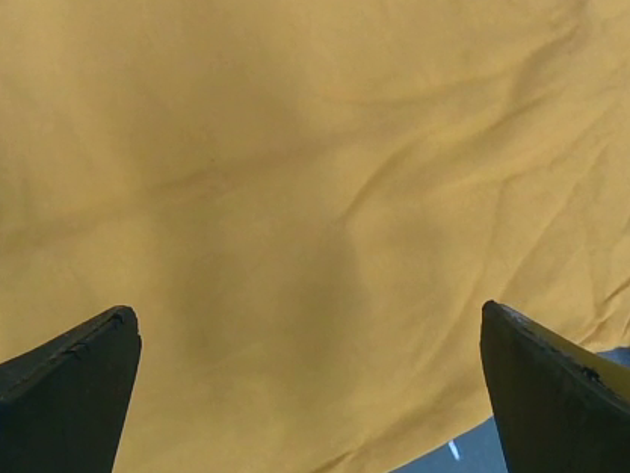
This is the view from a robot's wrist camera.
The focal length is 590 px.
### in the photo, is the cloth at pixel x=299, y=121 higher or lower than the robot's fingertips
higher

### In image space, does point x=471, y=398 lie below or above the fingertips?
below

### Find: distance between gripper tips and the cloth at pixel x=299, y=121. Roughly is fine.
approximately 7 centimetres

